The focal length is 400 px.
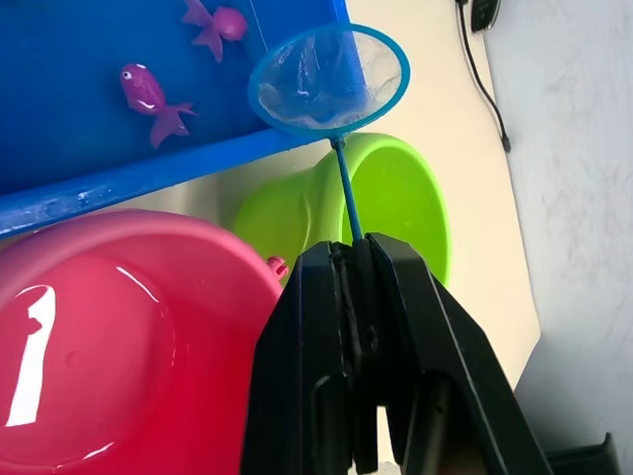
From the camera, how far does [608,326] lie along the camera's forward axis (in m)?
0.615

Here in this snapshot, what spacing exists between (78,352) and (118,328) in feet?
0.059

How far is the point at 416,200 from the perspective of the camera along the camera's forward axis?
0.261 m

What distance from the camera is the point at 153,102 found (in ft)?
0.642

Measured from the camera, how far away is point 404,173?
0.816 ft

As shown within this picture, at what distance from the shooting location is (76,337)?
0.171 m

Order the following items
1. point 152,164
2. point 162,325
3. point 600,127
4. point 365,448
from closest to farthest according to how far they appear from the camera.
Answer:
point 365,448 < point 152,164 < point 162,325 < point 600,127

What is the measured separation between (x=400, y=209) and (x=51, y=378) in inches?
8.29

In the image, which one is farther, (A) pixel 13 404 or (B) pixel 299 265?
(A) pixel 13 404

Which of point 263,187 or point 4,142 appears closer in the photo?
point 4,142

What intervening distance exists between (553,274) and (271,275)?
0.628m

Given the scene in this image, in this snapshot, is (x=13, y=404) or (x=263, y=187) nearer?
(x=13, y=404)

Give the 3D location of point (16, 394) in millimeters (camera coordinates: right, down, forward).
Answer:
(-119, 62, 157)

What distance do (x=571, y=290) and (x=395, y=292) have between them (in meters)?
0.694

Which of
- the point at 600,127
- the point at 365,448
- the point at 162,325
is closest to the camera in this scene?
the point at 365,448

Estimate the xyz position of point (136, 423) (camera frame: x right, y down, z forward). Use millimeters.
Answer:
(-85, 88, 188)

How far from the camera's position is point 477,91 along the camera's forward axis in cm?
54.6

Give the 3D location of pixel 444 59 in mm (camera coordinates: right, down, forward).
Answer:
(155, -216, 475)

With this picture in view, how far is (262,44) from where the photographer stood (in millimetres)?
252

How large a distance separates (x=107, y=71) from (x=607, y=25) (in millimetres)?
579

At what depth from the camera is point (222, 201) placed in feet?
0.758

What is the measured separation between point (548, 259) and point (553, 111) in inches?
9.16

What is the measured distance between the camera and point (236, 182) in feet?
0.781
